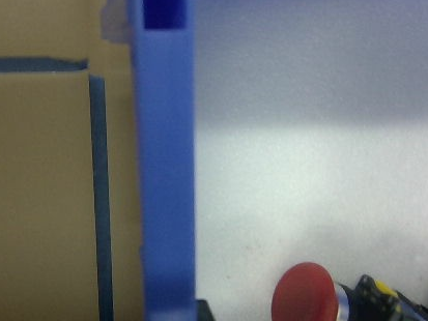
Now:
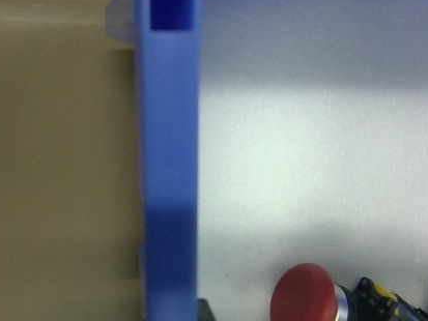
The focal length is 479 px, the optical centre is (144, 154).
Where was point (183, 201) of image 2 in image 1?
moved
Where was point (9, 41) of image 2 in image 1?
out of view
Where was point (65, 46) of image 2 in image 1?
out of view
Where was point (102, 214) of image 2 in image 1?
out of view
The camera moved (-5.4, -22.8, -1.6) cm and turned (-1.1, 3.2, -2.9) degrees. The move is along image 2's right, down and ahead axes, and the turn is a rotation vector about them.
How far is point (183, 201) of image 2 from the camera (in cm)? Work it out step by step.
In image 1: it moved, so can't triangulate
Estimated depth ≈ 10.3 cm
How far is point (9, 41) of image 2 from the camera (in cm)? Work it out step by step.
In image 1: out of view, so can't triangulate
Estimated depth ≈ 25.6 cm
